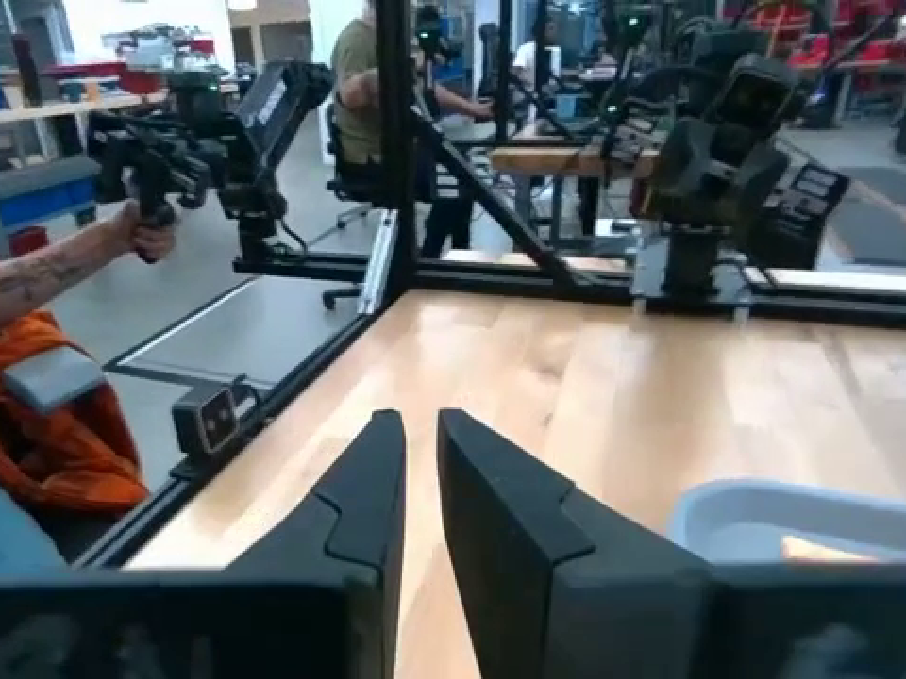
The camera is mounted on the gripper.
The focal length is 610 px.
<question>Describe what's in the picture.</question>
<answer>A dark two-fingered gripper points over a light wooden table with a pale container at the right, while robot arms, a hand holding a black controller and people at work fill the workshop behind.</answer>
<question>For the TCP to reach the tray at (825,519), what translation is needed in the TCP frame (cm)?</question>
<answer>For the jaws to reach the tray at (825,519), they need to travel 27.4 centimeters to the right, 18.6 centimeters down and 22.0 centimeters forward.</answer>
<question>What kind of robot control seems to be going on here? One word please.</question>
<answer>Teleoperation</answer>
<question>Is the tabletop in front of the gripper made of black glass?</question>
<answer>No, the tabletop is light-coloured wood.</answer>
